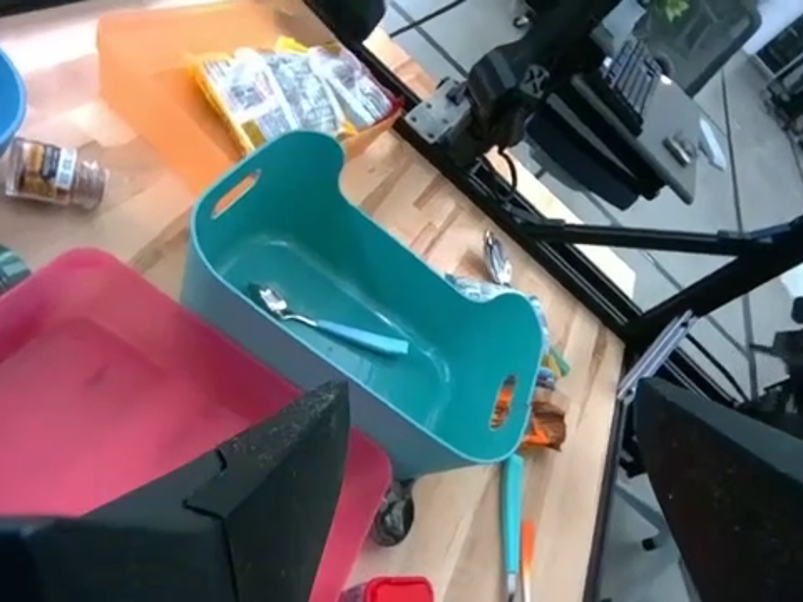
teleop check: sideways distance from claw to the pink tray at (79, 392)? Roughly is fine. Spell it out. Left by twenty-five centimetres
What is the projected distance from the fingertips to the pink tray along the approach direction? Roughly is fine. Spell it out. Twenty-one centimetres
